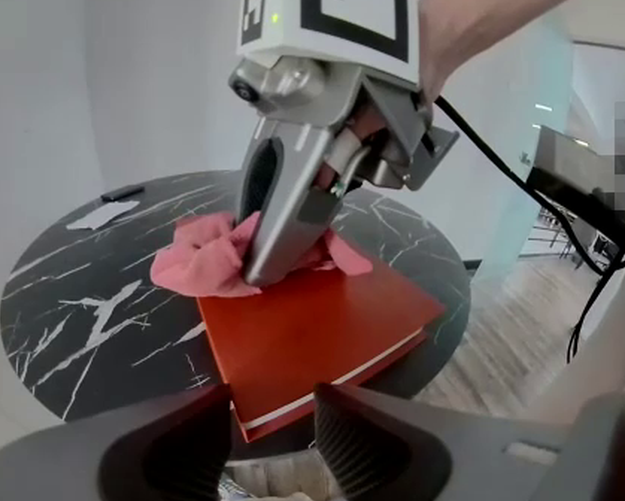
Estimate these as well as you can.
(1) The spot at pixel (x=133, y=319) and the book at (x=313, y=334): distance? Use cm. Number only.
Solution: 15.6
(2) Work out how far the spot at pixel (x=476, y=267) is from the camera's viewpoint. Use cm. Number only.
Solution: 166.6
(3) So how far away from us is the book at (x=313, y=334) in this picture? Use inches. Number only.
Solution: 5.2
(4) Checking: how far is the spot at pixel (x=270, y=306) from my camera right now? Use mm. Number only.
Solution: 148
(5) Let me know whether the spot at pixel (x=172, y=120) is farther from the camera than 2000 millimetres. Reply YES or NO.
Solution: NO
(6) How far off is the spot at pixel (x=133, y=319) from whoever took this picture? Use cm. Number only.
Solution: 15.0
